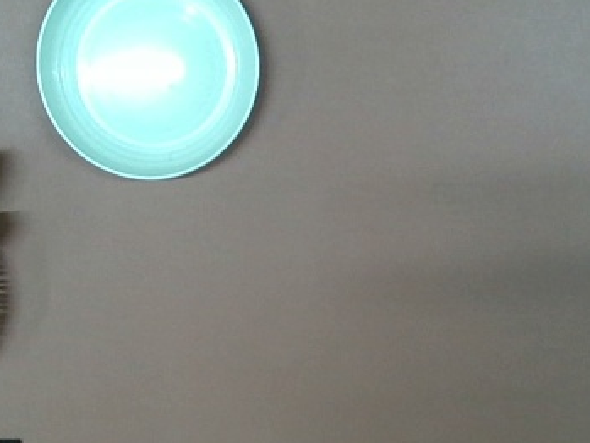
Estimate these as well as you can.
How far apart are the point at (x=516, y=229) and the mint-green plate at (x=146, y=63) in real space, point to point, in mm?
379 millimetres
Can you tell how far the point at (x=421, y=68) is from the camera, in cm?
60.6 centimetres
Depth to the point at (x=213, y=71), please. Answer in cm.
59.5 centimetres
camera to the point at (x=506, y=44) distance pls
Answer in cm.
60.5 centimetres
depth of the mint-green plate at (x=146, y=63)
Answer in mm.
592 millimetres
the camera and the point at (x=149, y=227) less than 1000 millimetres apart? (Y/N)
Y
